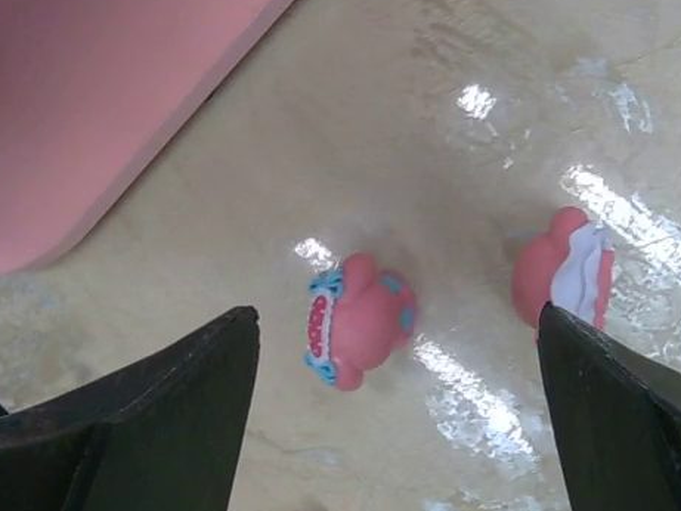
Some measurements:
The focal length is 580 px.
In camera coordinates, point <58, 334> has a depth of 35cm.
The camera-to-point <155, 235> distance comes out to 33cm.
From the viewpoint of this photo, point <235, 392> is 13cm away.
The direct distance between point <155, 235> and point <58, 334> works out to 9cm.
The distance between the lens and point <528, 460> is 27cm.
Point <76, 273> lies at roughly 35cm from the camera.
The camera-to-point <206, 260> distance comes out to 32cm.
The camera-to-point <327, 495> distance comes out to 30cm.
